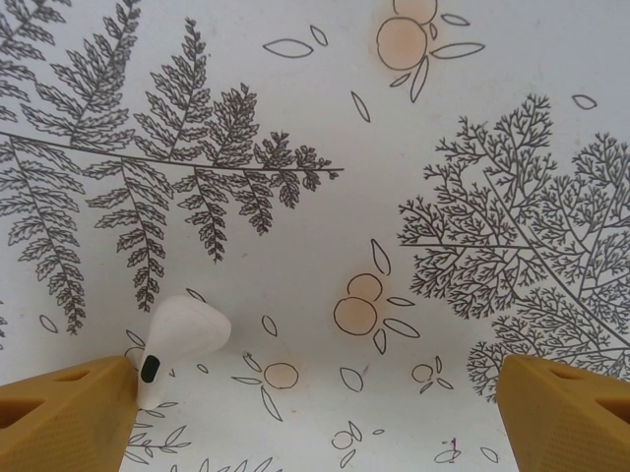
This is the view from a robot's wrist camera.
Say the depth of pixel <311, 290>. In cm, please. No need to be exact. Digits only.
9

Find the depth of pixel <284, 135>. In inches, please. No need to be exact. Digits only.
3

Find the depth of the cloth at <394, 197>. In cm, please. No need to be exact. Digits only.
8

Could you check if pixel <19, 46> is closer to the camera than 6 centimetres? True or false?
false

